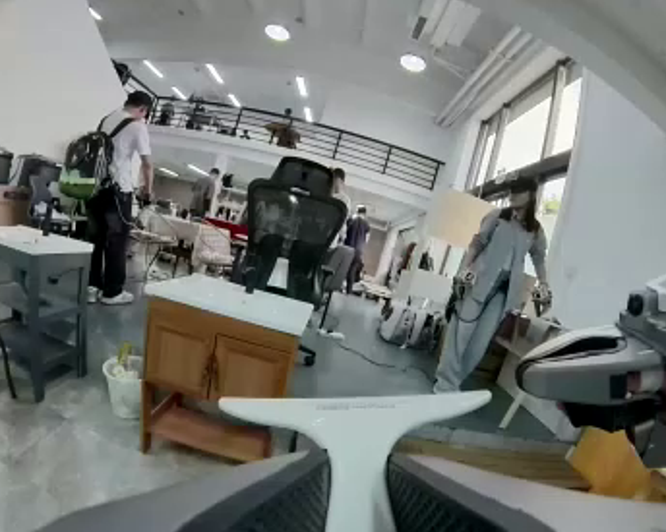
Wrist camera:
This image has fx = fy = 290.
Q1. does point column 508, row 256 sit further than 2.8 metres away from the lens
(yes/no)
A1. no

Q2. Point column 450, row 246 and the white T-shaped squeegee at column 361, row 440: which is further from the camera?
A2. point column 450, row 246

Q3. Point column 304, row 430 nearer to the lens than point column 231, row 293? (yes/no)
A3. yes

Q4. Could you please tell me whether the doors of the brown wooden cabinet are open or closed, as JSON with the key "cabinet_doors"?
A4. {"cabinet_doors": "closed"}

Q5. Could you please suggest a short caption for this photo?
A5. Busy workshop with a mezzanine

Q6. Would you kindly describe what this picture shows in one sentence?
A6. A wide-angle view of a bright, high-ceilinged indoor workspace shows several people, a wooden cabinet with a white top, a black mesh office chair and a railed upper level, with a white T-shaped piece in the foreground.

